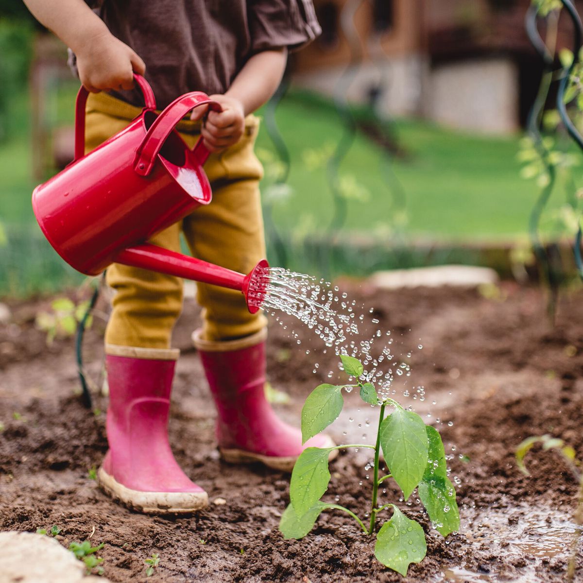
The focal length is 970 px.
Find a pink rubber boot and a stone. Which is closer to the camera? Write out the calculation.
Pink rubber boot: pixel (144, 435), depth ~ 123.6 cm
Stone: pixel (435, 277), depth ~ 243.6 cm
Depths: 123.6 < 243.6
Closer: pink rubber boot
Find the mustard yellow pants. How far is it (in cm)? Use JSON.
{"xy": [202, 236], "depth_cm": 128.6}
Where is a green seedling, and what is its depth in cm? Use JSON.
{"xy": [400, 460], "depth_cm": 101.1}
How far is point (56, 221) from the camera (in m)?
1.12
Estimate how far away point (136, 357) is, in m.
1.23
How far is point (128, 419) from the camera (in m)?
1.24
